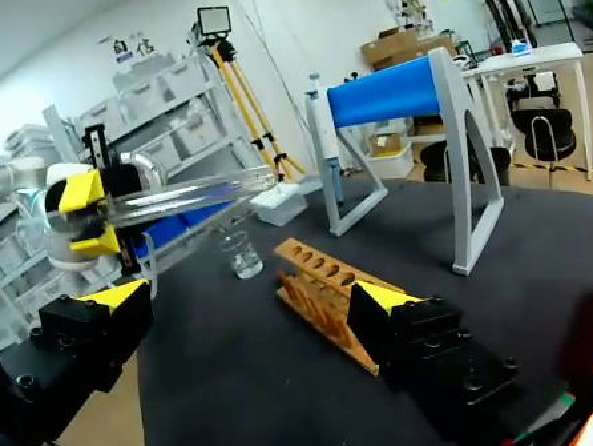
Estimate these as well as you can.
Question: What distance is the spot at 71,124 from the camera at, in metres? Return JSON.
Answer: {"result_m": 1.62}

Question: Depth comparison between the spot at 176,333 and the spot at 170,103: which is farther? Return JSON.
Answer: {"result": "spot at 170,103"}

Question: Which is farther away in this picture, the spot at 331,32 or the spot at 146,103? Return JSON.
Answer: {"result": "spot at 331,32"}

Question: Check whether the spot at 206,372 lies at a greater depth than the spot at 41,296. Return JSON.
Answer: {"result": false}

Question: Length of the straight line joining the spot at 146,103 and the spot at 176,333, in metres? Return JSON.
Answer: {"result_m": 1.69}

